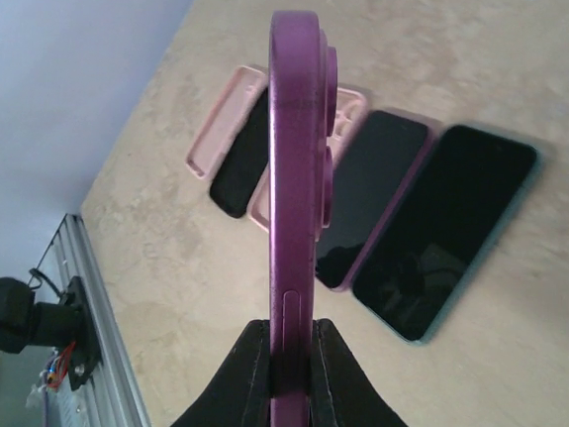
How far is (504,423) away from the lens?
20.8cm

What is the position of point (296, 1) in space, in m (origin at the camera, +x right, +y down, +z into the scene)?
(0.015, -0.266, 0.480)

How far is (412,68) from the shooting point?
32.5 cm

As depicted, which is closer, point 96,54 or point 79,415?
point 79,415

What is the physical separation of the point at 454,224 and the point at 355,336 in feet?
0.351

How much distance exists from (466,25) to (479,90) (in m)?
0.065

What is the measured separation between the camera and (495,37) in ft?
0.921

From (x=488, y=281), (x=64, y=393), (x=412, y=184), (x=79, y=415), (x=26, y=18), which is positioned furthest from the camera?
(x=26, y=18)

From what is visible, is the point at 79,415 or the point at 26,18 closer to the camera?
the point at 79,415

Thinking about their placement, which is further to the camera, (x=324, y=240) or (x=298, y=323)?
(x=324, y=240)

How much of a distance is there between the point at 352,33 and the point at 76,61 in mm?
565

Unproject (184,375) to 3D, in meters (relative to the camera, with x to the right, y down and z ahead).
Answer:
(-0.103, 0.168, 0.403)

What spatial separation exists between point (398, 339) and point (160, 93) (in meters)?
0.599

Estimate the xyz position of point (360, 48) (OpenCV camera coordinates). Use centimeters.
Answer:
(7.5, -16.2, 37.6)

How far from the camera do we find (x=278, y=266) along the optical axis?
2.55 inches

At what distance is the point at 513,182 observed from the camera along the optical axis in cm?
23.4

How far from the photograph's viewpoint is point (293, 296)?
0.216 feet

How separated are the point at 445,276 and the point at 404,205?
6.0 centimetres

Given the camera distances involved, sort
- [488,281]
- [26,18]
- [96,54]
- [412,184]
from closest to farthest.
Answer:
[488,281], [412,184], [26,18], [96,54]

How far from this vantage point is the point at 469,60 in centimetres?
29.0

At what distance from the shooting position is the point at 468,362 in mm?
229

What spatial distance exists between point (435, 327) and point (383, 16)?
290 millimetres

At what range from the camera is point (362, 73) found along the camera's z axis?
0.363m
